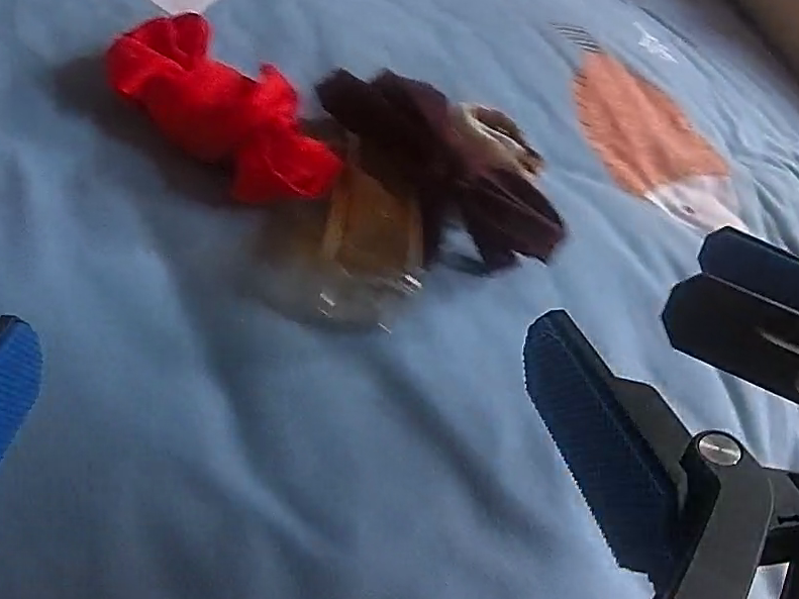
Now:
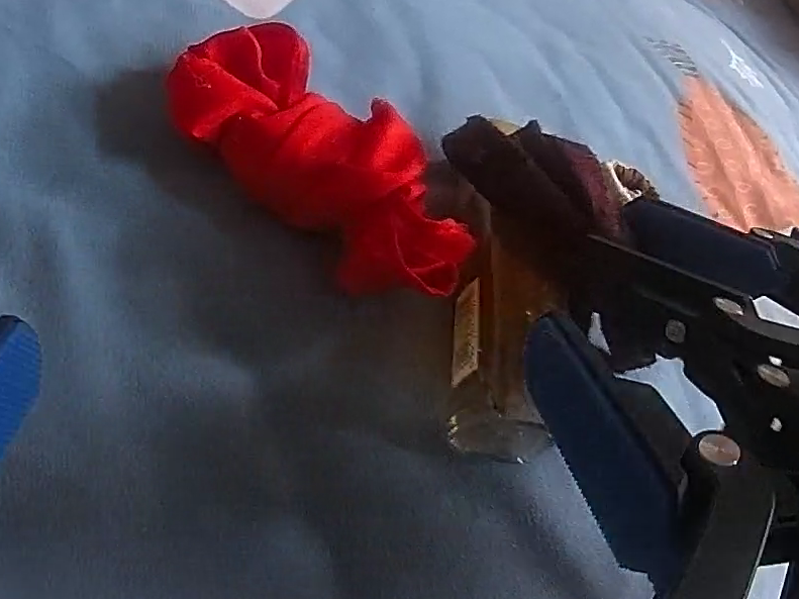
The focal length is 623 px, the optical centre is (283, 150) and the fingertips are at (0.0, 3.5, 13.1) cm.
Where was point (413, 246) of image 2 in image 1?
[285, 161]
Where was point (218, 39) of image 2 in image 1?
[144, 26]
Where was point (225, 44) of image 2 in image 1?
[149, 29]
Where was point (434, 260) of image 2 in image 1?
[303, 171]
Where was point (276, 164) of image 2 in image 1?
[184, 109]
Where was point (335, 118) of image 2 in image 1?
[228, 75]
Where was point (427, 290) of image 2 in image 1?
[298, 193]
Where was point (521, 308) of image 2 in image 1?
[376, 208]
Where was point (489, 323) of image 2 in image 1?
[350, 218]
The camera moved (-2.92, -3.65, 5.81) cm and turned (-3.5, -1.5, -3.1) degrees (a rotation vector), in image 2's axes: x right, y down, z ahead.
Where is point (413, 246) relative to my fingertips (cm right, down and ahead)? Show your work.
Match in image 1: (285, 161)
Lens distortion: small
Without the rotation = (285, 161) rotated by (3.5, 1.5, 3.1) degrees = (302, 123)
Shift in y = 123 - 246 = -123 px
Pixels from centre = 123 - 150 = -27 px
Depth = (focal length * move down - pixels from centre * move ahead) / shift = (623 * (-3.65) - (-27) * 5.81) / (-123) = (-2273.95 - (-156.87)) / (-123) = -2117.08 / (-123) = 17.2 cm
Right of the camera = (x - centre x) * depth / focal length = (413 - 283) * 17.2 / 623 = 3.6 cm
Down from the camera = (y - centre y) * depth / focal length = (246 - 150) * 17.2 / 623 = 2.7 cm
From the fingertips = (right, down, depth) - fingertips = (3.6, 2.7, 17.2) - (0.0, 3.5, 13.1) = (3.6, -0.8, 4.1) cm
Would the fingertips close on that exact spot? no
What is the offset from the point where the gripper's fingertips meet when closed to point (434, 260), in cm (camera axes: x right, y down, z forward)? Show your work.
Match in image 1: (303, 171)
Lens distortion: small
Without the rotation = (303, 171) rotated by (3.5, 1.5, 3.1) degrees = (319, 134)
Shift in y = 134 - 260 = -126 px
Pixels from centre = 134 - 150 = -16 px
Depth = (focal length * move down - pixels from centre * move ahead) / shift = (623 * (-3.65) - (-16) * 5.81) / (-126) = (-2273.95 - (-92.96)) / (-126) = -2180.99 / (-126) = 17.3 cm
Right of the camera ~ 4.3 cm
Down from the camera ~ 3.2 cm
From the fingertips = (right, down, depth) - fingertips = (4.3, 3.2, 17.3) - (0.0, 3.5, 13.1) = (4.3, -0.3, 4.2) cm
Would the fingertips close on that exact spot? no
